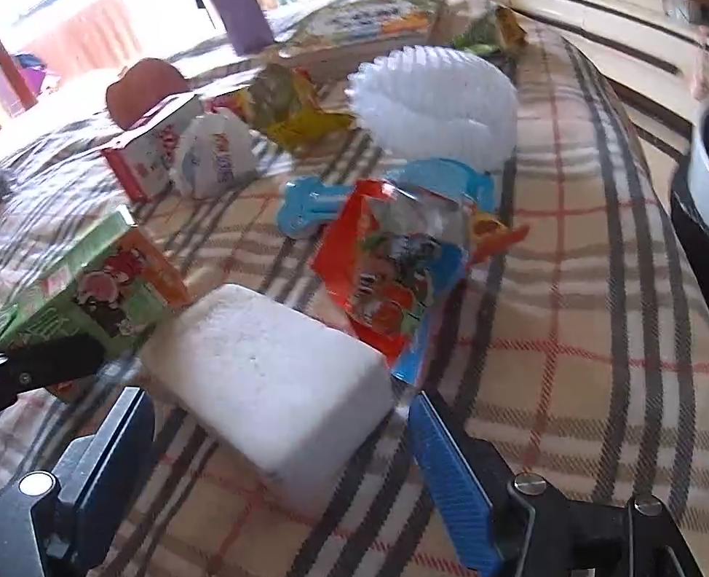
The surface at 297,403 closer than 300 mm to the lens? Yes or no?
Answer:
Yes
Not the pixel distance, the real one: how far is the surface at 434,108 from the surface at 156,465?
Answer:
198 mm
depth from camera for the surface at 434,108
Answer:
200 mm
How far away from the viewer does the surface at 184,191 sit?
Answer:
266 mm
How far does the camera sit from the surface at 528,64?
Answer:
296 mm
